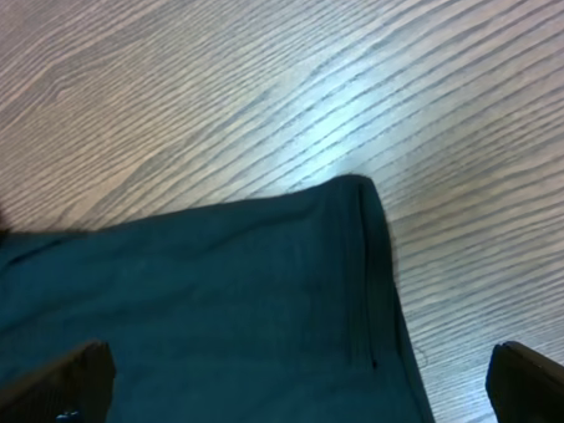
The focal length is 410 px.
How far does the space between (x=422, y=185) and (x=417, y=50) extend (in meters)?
0.090

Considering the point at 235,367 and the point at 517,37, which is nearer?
the point at 517,37

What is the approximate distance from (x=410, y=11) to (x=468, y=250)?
0.165 meters

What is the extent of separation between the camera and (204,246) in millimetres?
318

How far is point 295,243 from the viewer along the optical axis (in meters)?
0.302

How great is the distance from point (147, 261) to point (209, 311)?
65 mm

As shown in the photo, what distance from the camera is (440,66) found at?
26.1 cm

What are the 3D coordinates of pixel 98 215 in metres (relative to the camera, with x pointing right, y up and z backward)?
(-0.151, -0.004, -0.340)

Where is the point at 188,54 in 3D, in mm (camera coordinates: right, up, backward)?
(-68, 116, -301)

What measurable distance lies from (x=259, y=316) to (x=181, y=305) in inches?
2.59

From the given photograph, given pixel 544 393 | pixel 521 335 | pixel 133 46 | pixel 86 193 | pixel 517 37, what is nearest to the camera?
pixel 544 393

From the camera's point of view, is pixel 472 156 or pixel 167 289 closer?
pixel 472 156

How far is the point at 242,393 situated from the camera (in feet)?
1.088

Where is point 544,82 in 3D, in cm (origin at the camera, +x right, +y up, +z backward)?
(16.7, 8.2, -24.7)

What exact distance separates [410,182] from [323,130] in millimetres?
71

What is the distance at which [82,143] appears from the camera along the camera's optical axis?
1.096 ft

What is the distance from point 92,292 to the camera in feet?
1.139

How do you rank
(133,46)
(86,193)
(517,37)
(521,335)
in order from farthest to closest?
(86,193), (133,46), (521,335), (517,37)

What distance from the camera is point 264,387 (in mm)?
326

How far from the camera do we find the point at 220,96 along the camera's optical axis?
300 mm

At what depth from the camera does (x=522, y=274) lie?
0.875 ft

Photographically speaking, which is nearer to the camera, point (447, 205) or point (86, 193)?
point (447, 205)

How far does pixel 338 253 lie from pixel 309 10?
171mm
